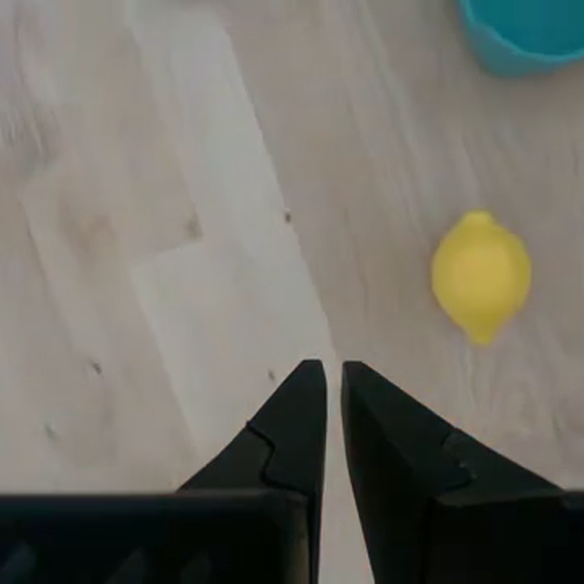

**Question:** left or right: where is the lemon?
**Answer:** right

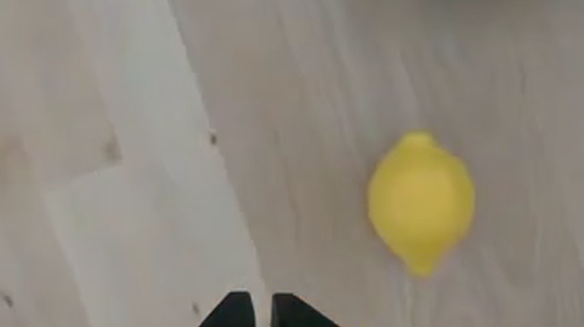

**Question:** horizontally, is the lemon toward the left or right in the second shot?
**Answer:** right

